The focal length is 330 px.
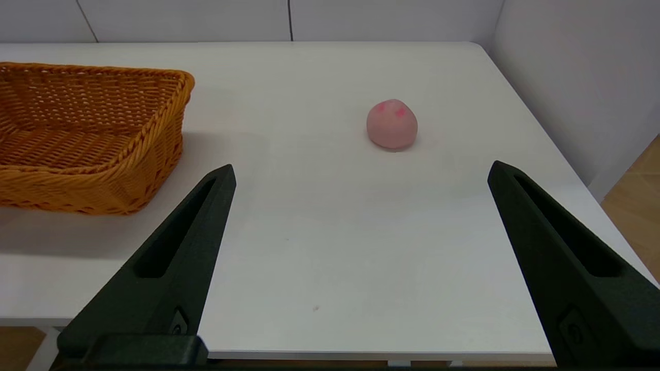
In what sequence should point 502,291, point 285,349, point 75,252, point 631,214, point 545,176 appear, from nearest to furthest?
point 285,349 < point 502,291 < point 75,252 < point 545,176 < point 631,214

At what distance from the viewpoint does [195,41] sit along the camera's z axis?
639 millimetres

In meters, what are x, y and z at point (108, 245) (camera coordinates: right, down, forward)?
(-0.202, 0.053, 0.300)

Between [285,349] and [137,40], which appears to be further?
[137,40]

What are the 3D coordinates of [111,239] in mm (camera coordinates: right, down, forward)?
(-202, 48, 304)

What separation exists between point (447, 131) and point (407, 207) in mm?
150

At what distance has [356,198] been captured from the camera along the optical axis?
33.8 centimetres

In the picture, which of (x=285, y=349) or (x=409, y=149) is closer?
(x=285, y=349)

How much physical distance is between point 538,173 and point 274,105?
1.125ft

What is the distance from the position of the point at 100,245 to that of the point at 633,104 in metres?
0.525

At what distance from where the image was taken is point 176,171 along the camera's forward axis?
0.372 m

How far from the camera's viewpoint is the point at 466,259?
0.930 ft

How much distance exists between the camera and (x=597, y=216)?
0.317m

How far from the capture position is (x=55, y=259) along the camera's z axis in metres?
0.290

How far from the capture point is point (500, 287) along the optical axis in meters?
0.265

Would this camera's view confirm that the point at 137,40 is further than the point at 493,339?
Yes

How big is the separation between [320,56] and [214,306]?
471mm

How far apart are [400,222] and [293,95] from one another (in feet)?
0.898

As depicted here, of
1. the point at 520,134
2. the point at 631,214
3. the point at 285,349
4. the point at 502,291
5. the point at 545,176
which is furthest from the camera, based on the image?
the point at 631,214

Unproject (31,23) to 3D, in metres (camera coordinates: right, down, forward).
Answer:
(-0.554, -0.303, 0.615)

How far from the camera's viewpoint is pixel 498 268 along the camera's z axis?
0.276 m

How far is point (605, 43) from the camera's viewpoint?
0.358 meters

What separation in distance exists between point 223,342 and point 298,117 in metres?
0.296
